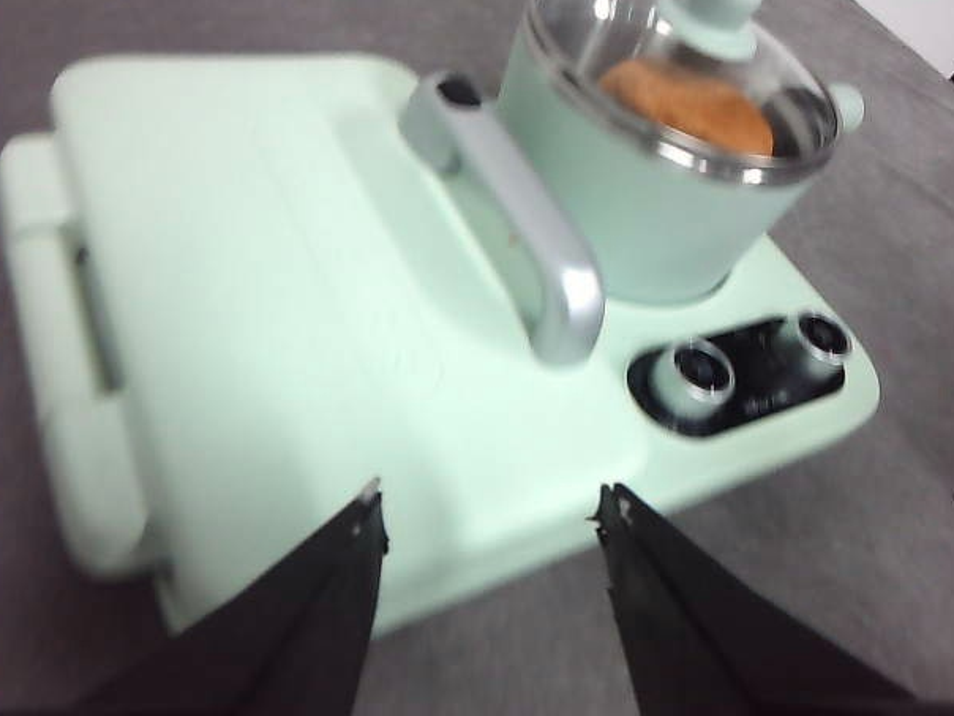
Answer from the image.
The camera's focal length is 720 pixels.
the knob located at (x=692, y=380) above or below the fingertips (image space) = Above.
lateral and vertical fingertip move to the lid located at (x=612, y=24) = 60 mm right; 93 mm up.
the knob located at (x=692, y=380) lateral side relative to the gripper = Right.
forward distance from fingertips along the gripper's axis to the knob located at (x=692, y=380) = 176 mm.
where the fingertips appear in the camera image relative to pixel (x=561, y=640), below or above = Above.
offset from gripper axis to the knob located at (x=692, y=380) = 83 mm right; 53 mm down.
